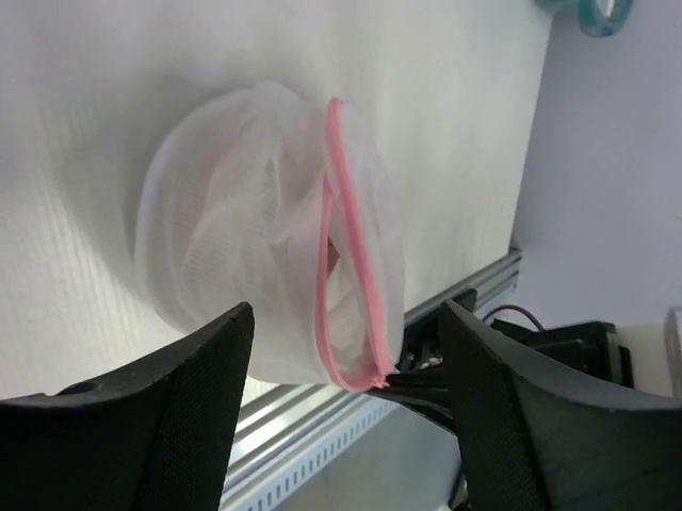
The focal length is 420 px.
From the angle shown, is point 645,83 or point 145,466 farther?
point 645,83

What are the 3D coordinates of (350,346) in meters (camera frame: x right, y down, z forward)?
(0.002, 0.047, 0.221)

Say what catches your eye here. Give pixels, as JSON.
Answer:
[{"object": "mesh", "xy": [229, 267]}]

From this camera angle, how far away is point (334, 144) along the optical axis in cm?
17.6

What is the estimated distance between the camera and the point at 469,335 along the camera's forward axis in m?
0.108

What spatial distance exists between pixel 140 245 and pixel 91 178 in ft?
0.148

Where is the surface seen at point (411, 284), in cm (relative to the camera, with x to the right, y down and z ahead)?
(7.9, 3.3, 50.7)

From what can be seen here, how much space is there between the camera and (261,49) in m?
0.267

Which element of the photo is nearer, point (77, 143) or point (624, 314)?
point (77, 143)

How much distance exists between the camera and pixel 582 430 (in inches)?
2.17

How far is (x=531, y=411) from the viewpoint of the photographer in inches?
2.79

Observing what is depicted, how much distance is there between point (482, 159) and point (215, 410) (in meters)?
0.529

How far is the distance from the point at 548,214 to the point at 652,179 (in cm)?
16.2

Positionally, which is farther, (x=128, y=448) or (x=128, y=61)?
(x=128, y=61)

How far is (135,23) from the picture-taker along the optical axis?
210mm

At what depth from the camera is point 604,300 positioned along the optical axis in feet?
2.373

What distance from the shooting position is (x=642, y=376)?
184 mm

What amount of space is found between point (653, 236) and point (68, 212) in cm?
76.7
